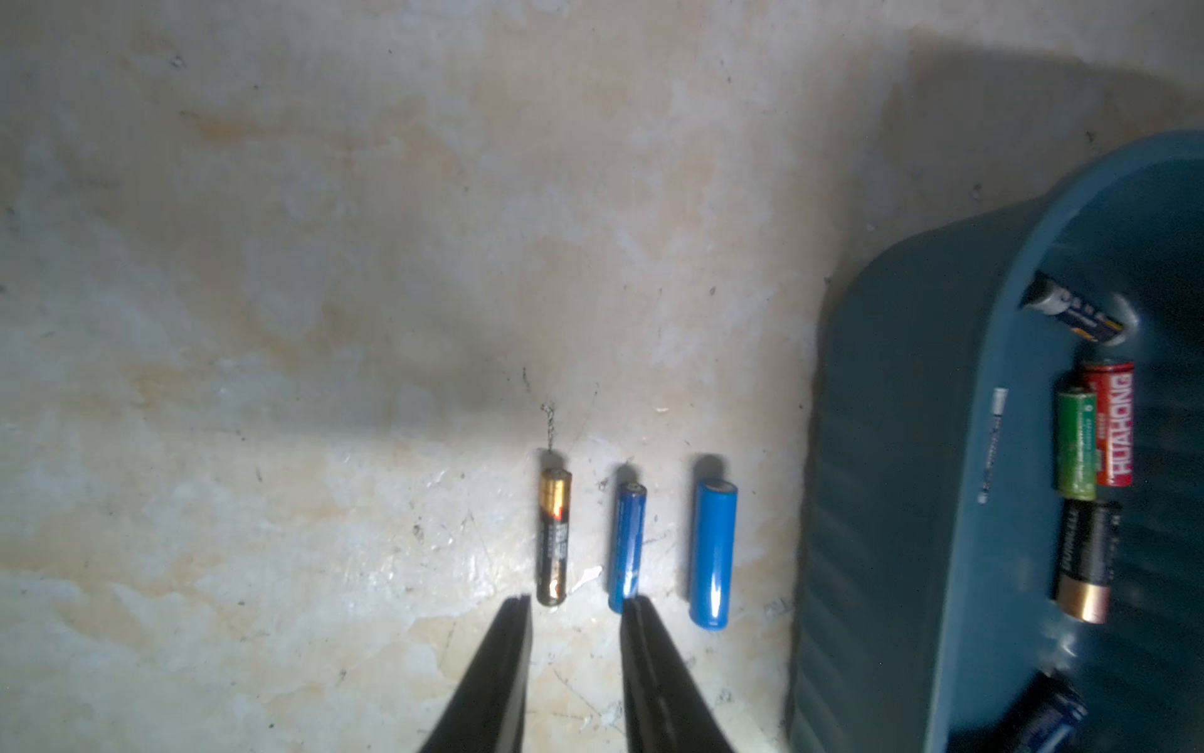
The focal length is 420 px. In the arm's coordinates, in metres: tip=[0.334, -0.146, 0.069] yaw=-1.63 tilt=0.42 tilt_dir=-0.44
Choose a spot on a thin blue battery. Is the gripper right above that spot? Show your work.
Thin blue battery: at (633, 495)
Going straight down, the gripper lands at: (567, 526)
Gap right in the picture ≈ 0.021 m
Gap up in the picture ≈ 0.009 m
Picture right, in the arm's axes = (cos(yaw), sin(yaw)) = (cos(-1.63), sin(-1.63)) = (-0.059, -0.998)
Picture up, in the arm's axes = (-sin(yaw), cos(yaw)) = (0.998, -0.059)
Move = gap right × picture right + gap up × picture up = 0.021 × (-0.059, -0.998) + 0.009 × (0.998, -0.059) = (0.008, -0.021) m
Goal = tip + move = (0.334, -0.146) + (0.008, -0.021) = (0.342, -0.167) m
Distance to move = √(0.008² + (-0.021)²) = 0.022 m
Lined up (within 0.02 m)? 0.022 ≥ 0.02, so no
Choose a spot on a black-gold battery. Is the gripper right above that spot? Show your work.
Black-gold battery: at (554, 479)
Going straight down, the gripper lands at: (567, 526)
Gap right in the picture ≈ -0.005 m
Gap up in the picture ≈ 0.015 m
Picture right, in the arm's axes = (cos(yaw), sin(yaw)) = (cos(-1.63), sin(-1.63)) = (-0.059, -0.998)
Picture up, in the arm's axes = (-sin(yaw), cos(yaw)) = (0.998, -0.059)
Move = gap right × picture right + gap up × picture up = -0.005 × (-0.059, -0.998) + 0.015 × (0.998, -0.059) = (0.015, 0.004) m
Goal = tip + move = (0.334, -0.146) + (0.015, 0.004) = (0.349, -0.142) m
Distance to move = √(0.015² + 0.004²) = 0.016 m
Lined up (within 0.02 m)? 0.016 < 0.02, so yes
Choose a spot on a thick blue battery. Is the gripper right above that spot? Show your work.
Thick blue battery: at (717, 492)
Going straight down, the gripper lands at: (567, 526)
Gap right in the picture ≈ 0.051 m
Gap up in the picture ≈ 0.009 m
Picture right, in the arm's axes = (cos(yaw), sin(yaw)) = (cos(-1.63), sin(-1.63)) = (-0.059, -0.998)
Picture up, in the arm's axes = (-sin(yaw), cos(yaw)) = (0.998, -0.059)
Move = gap right × picture right + gap up × picture up = 0.051 × (-0.059, -0.998) + 0.009 × (0.998, -0.059) = (0.006, -0.051) m
Goal = tip + move = (0.334, -0.146) + (0.006, -0.051) = (0.340, -0.197) m
Distance to move = √(0.006² + (-0.051)²) = 0.051 m
Lined up (within 0.02 m)? 0.051 ≥ 0.02, so no
